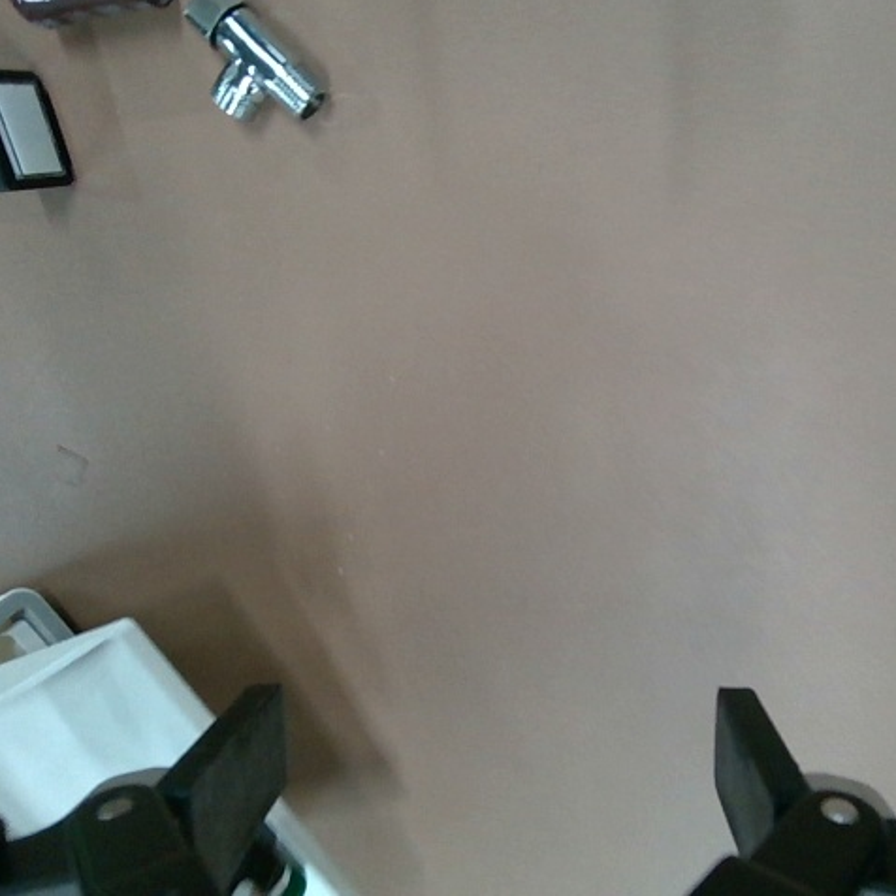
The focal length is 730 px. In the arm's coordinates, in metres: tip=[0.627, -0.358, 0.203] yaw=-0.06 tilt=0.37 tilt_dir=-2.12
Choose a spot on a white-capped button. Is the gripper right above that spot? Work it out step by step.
White-capped button: pixel (10, 130)
Spot straight below the gripper: (599, 416)
Offset right in the image ≈ -0.264 m
Offset up in the image ≈ 0.128 m
Image right, in the arm's axes = (cos(yaw), sin(yaw)) = (cos(-0.06), sin(-0.06)) = (0.998, -0.060)
Image up, in the arm's axes = (-sin(yaw), cos(yaw)) = (0.060, 0.998)
Move = offset right × image right + offset up × image up = -0.264 × (0.998, -0.060) + 0.128 × (0.060, 0.998) = (-0.256, 0.144) m
Goal = tip + move = (0.627, -0.358) + (-0.256, 0.144) = (0.371, -0.214) m
Length of the move = √((-0.256)² + 0.144²) = 0.294 m
Lined up (within 0.02 m)? 0.294 ≥ 0.02, so no
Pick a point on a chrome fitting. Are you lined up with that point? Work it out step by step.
Chrome fitting: pixel (258, 72)
Spot straight below the gripper: (599, 416)
Offset right in the image ≈ -0.139 m
Offset up in the image ≈ 0.149 m
Image right, in the arm's axes = (cos(yaw), sin(yaw)) = (cos(-0.06), sin(-0.06)) = (0.998, -0.060)
Image up, in the arm's axes = (-sin(yaw), cos(yaw)) = (0.060, 0.998)
Move = offset right × image right + offset up × image up = -0.139 × (0.998, -0.060) + 0.149 × (0.060, 0.998) = (-0.130, 0.157) m
Goal = tip + move = (0.627, -0.358) + (-0.130, 0.157) = (0.497, -0.201) m
Length of the move = √((-0.130)² + 0.157²) = 0.204 m
Lined up (within 0.02 m)? 0.204 ≥ 0.02, so no
